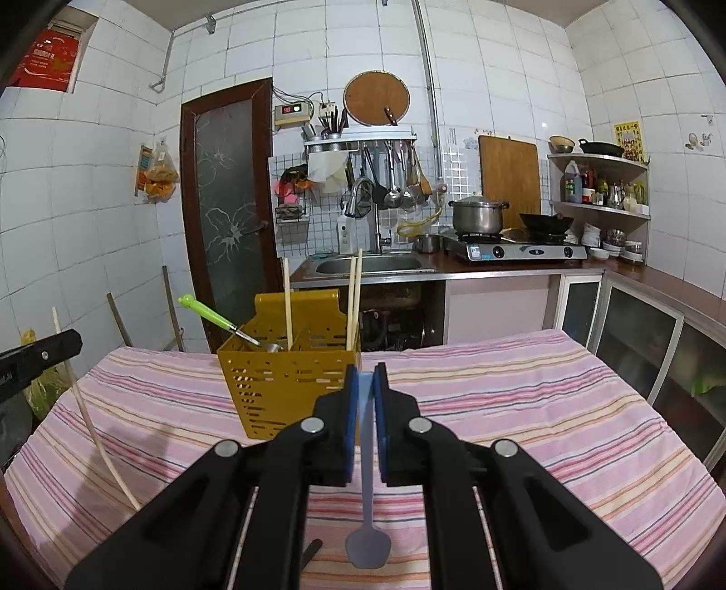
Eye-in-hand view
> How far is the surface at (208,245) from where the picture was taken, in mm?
1544 mm
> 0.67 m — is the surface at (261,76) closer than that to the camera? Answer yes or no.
no
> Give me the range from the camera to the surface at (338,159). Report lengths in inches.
50.6 in
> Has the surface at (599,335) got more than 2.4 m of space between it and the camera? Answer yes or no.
no
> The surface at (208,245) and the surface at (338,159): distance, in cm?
96.0 cm
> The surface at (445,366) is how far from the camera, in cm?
42.0 cm
